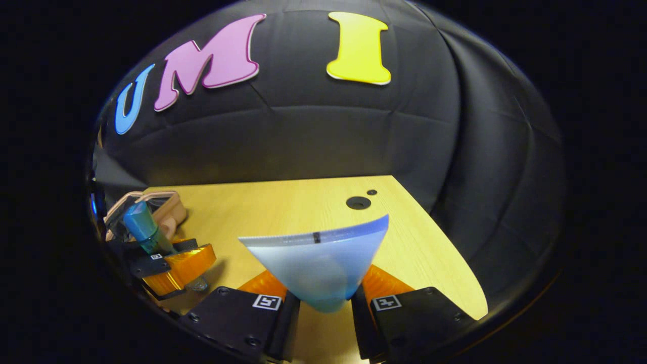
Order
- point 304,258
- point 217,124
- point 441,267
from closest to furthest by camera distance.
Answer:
1. point 304,258
2. point 441,267
3. point 217,124

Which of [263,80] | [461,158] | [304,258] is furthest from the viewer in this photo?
[461,158]

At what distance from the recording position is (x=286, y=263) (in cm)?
6.2

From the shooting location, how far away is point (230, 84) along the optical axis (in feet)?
0.846

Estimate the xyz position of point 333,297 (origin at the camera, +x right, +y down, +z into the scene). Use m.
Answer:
(0.006, 0.078, 0.079)

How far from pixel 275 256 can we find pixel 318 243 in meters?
0.020

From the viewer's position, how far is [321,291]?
7.4 centimetres

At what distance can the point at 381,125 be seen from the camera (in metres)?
0.378

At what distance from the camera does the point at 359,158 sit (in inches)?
17.26

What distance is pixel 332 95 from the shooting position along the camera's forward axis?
1.054 ft

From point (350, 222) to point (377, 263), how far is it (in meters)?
0.109

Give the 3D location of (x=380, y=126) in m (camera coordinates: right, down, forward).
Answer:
(0.146, -0.177, 0.381)

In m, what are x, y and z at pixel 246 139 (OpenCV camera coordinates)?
(-0.199, -0.135, 0.365)

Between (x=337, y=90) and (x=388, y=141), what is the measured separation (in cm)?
20.8

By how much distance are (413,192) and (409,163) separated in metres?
0.127

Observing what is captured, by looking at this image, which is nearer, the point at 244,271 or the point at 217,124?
the point at 244,271

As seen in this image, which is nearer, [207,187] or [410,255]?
[410,255]

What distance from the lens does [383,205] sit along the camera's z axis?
0.337m

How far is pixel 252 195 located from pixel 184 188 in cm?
32.3

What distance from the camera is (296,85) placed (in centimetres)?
29.6

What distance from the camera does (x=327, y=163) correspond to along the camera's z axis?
43.9 cm

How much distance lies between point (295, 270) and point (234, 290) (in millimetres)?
48
